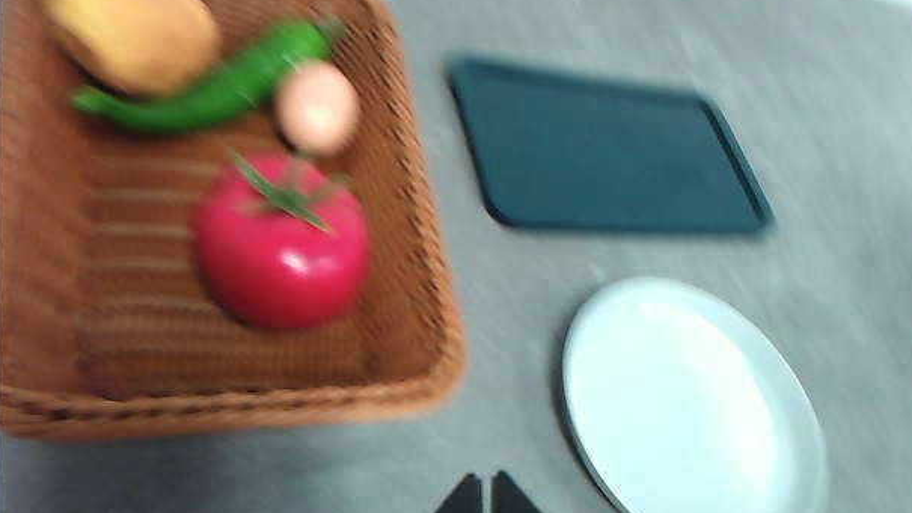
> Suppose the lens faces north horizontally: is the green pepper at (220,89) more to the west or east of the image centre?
west
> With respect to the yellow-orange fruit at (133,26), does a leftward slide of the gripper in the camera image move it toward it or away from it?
toward it
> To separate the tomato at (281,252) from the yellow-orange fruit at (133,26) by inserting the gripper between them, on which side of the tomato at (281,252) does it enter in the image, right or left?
left
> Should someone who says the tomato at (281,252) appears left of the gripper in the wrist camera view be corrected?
no
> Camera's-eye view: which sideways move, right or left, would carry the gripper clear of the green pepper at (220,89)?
right
